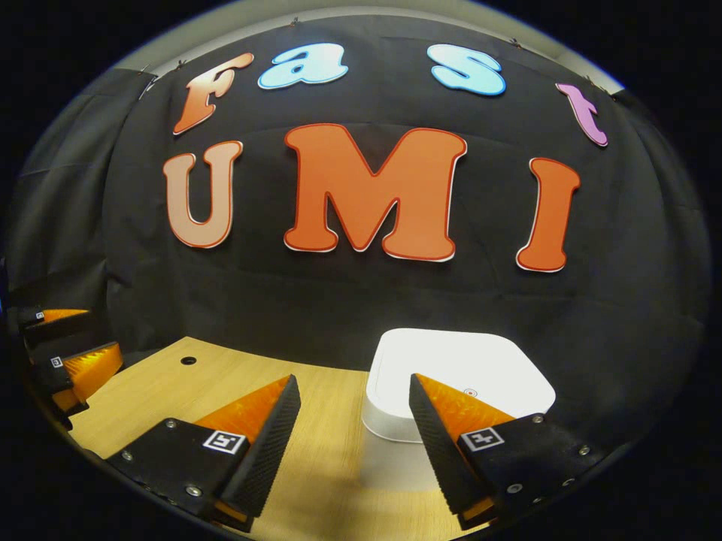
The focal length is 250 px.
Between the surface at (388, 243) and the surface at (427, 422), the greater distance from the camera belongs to the surface at (388, 243).
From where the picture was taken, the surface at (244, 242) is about 0.493m away.
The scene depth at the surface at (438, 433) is 0.077m.
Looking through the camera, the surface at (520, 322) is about 0.499m away.
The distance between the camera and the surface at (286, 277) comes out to 0.517m.
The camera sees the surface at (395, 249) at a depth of 0.463m.
